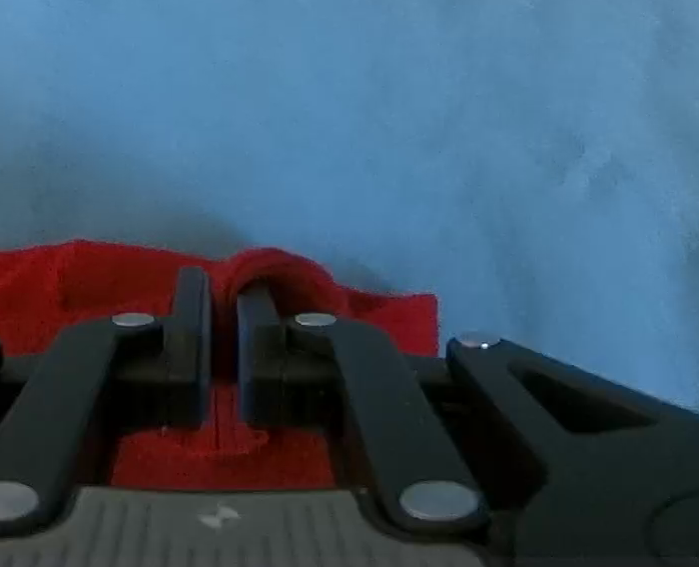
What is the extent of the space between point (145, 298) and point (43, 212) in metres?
0.052

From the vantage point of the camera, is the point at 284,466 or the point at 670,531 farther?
the point at 284,466

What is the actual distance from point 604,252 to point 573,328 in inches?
0.66

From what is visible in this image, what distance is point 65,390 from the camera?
7.7 cm

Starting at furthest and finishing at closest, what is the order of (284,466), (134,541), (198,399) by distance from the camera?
(284,466) → (198,399) → (134,541)

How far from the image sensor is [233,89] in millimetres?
184

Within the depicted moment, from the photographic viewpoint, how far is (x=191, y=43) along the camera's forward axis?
0.641ft

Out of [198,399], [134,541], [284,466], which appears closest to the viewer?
[134,541]

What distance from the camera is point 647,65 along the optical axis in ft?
0.511

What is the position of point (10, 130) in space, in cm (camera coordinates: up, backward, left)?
(4.3, -19.9, 10.0)

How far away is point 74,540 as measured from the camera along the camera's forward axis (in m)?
0.056

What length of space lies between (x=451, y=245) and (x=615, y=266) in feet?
0.112

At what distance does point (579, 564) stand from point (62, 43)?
0.212 meters

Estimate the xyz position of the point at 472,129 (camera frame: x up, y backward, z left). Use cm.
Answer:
(3.3, -16.2, -2.8)

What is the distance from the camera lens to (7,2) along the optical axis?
0.230 metres

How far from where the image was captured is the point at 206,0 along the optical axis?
202 mm

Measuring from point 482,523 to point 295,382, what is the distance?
0.037m

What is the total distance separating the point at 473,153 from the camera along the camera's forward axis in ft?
0.522

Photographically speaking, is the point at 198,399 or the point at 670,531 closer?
the point at 670,531

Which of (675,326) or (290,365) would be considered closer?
(290,365)

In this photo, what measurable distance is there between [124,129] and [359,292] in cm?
8.3

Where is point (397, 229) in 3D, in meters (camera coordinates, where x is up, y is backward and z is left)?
(0.011, -0.157, -0.010)

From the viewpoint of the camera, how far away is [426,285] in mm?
150
